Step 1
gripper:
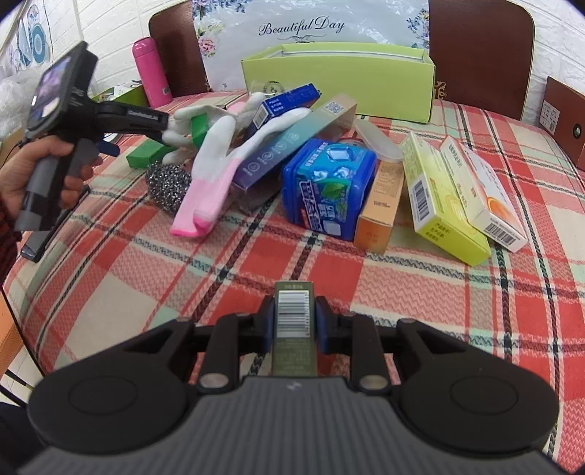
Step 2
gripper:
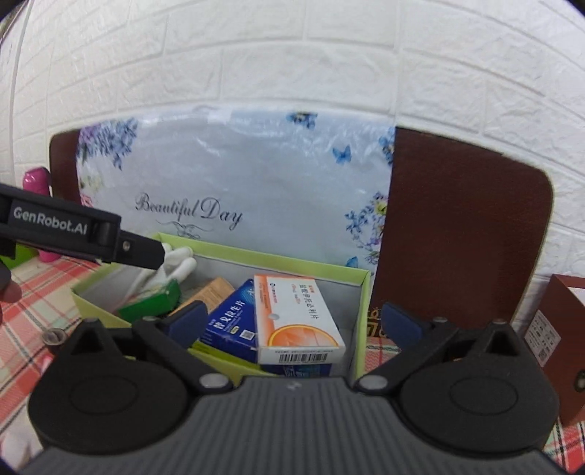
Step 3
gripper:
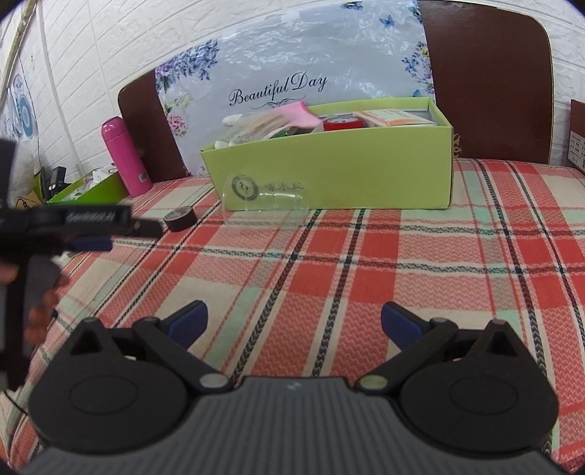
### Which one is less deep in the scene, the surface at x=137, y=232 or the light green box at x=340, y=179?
surface at x=137, y=232

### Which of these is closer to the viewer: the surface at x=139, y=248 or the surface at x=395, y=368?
surface at x=395, y=368

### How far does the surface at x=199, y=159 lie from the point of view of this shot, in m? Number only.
0.521

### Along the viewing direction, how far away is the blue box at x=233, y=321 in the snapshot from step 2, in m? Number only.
0.231

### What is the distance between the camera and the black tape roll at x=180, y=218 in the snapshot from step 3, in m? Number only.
0.336

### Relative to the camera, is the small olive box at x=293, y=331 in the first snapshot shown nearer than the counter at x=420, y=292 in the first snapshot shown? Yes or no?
yes

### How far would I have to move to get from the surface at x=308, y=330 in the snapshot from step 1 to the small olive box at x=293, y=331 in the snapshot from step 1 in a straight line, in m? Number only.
0.007

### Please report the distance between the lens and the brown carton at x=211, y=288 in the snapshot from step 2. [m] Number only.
0.266

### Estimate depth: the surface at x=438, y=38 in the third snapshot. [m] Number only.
0.257

